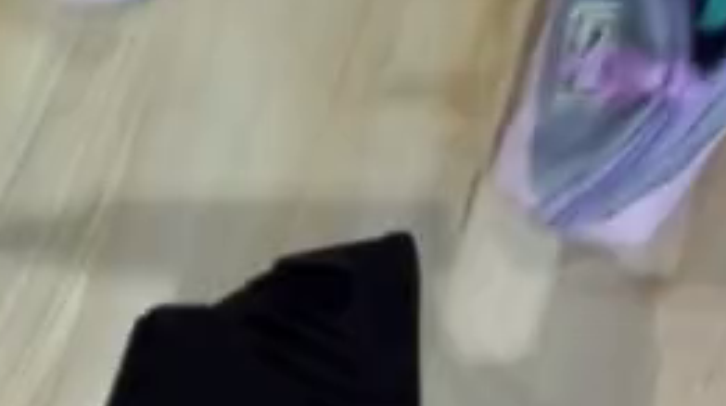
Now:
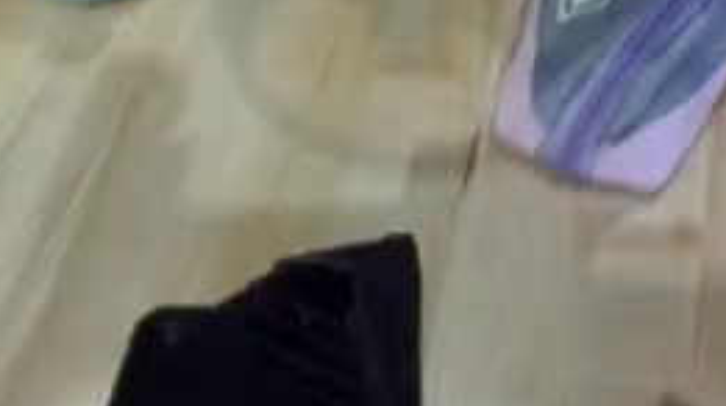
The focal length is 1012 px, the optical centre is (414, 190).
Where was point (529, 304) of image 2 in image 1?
[506, 345]
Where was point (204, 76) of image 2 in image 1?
[215, 87]
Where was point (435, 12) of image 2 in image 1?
[444, 30]
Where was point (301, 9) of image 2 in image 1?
[312, 16]
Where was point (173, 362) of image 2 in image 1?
on the gripper
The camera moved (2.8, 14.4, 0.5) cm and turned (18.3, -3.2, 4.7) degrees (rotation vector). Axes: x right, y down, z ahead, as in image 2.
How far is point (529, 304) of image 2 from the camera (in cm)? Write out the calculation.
In image 1: (506, 345)
Lens distortion: small
With the camera's turn undone = (506, 345) rotated by (-18.3, 3.2, -4.7) degrees = (605, 696)
Disparity in y = 696 − 304 = 392 px
Pixels from centre = 696 − 190 = 506 px
Depth = (focal length × move down − pixels from centre × move ahead) ÷ disparity = (1012 × 14.4 − 506 × 0.5) ÷ 392 = (14572.8 − 253) ÷ 392 = 14319.8 ÷ 392 = 36.5 cm
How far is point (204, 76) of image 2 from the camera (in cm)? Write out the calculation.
In image 1: (215, 87)
Lens distortion: small
With the camera's turn undone = (215, 87) rotated by (-18.3, 3.2, -4.7) degrees = (276, 428)
Disparity in y = 428 − 76 = 352 px
Pixels from centre = 428 − 190 = 238 px
Depth = (focal length × move down − pixels from centre × move ahead) ÷ disparity = (1012 × 14.4 − 238 × 0.5) ÷ 352 = (14572.8 − 119) ÷ 352 = 14453.8 ÷ 352 = 41.1 cm
